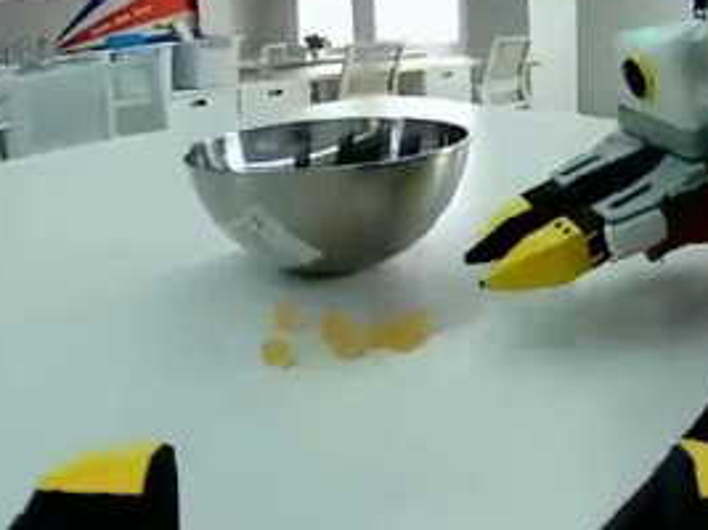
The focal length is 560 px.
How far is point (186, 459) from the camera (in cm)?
19.6
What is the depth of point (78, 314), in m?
0.319
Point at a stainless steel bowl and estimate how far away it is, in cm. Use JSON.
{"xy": [332, 194], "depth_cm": 30.6}
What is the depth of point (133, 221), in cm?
51.7
